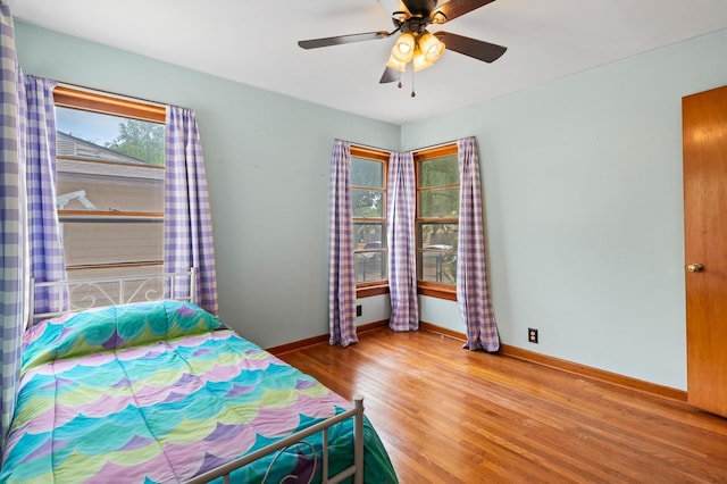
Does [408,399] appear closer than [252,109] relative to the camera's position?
Yes

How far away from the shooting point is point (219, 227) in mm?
2994

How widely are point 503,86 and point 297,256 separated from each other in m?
2.52

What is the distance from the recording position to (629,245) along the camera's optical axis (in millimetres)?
2664

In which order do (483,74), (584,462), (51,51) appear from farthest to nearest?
(483,74), (51,51), (584,462)

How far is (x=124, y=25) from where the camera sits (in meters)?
2.21

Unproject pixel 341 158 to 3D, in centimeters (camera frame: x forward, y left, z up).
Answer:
(371, 24, 89)

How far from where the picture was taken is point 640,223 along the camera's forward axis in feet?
8.58

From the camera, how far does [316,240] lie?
3648 millimetres

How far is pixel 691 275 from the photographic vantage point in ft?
7.64

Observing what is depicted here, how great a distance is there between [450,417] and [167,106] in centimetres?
304

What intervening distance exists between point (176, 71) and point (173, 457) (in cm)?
277

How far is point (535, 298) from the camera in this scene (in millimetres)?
3211

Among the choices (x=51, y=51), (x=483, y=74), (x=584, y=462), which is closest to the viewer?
(x=584, y=462)

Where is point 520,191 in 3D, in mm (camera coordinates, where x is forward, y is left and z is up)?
(3287, -1492, 479)

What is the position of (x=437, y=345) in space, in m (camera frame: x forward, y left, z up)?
(3.67, -0.79, -1.10)

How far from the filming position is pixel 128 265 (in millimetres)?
2645

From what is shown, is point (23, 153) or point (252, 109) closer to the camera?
point (23, 153)

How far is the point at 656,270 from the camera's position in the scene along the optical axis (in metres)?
2.55

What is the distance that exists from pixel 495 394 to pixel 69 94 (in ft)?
12.2

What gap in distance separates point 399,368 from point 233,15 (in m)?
2.90

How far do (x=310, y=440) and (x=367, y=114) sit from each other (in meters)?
3.48

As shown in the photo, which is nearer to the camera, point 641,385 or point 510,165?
point 641,385
